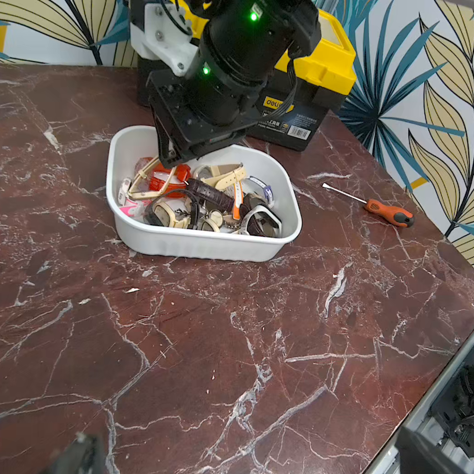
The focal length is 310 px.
Q1. How far must the fingertips go to be at the storage box seen at 191,244?
A1. I estimate 29.6 cm.

